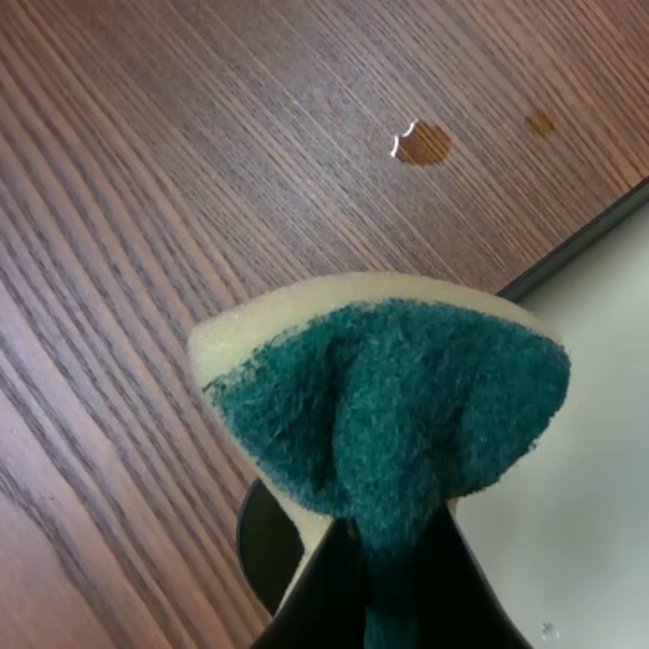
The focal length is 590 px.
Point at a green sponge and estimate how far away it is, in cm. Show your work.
Pixel: (386, 406)
Edges: (314, 510), (562, 352)
Size in the image = sqrt((562 - 314)^2 + (510 - 352)^2) = 294 px
Actual size ≈ 4.3 cm
Distance = focal length * actual size / size in the image = 590 * 4.3 / 294 = 8.6 cm
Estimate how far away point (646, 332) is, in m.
0.199
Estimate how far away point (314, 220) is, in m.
0.206
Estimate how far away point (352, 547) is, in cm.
7.8
